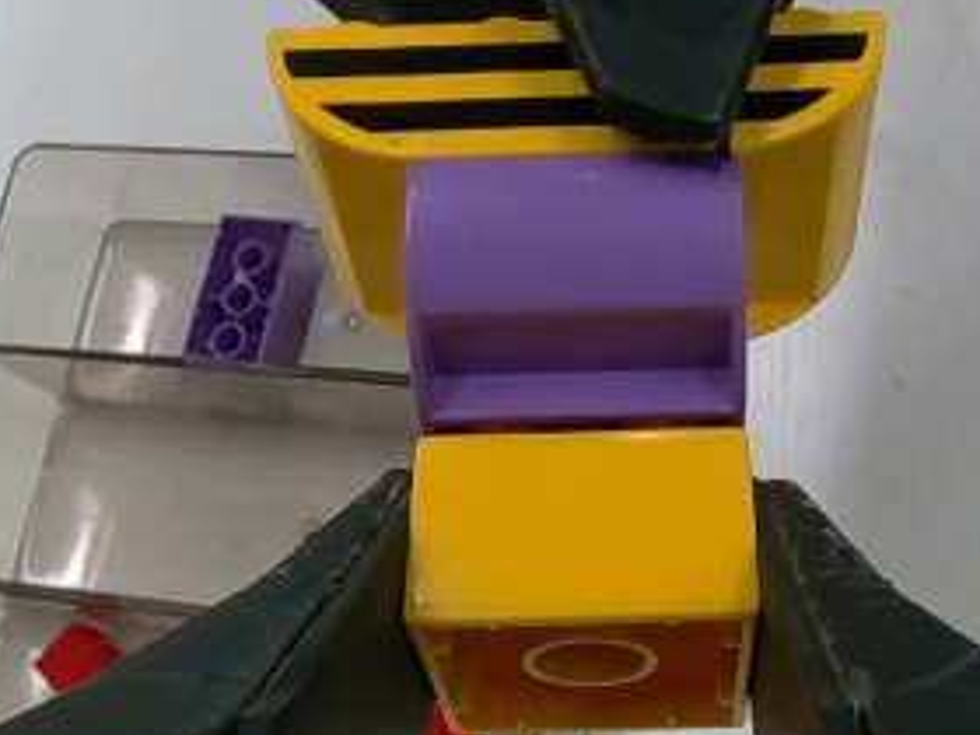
Q: Would the purple studded block at (572,281) be narrow enough for fingers opened to 0.7 inches?
A: No
Q: Would the purple lego at (260,285) need to be nudged right or left to be horizontally centred in the image?
A: Right
Q: The purple studded block at (572,281) doesn't move. Which way, right or left, does the purple lego at (260,285) need to travel in the image to reach it?
A: Right
Q: The yellow brick at (579,589) stays where it is. Does the purple lego at (260,285) need to be moved left or right to reach it?
A: Right
Q: Going by the picture alone, is the purple lego at (260,285) up or down from the yellow brick at (579,589)? One word.
A: Up
Q: Measured from the camera, is the purple lego at (260,285) closer or farther than the yellow brick at (579,589)?
A: Farther
Q: To bring the purple studded block at (572,281) over to the yellow brick at (579,589), does the robot need to move it down or up in the image?
A: Down
Q: When the purple lego at (260,285) is moved over to the purple studded block at (572,281), does it end up farther from the camera or closer to it?
A: Closer
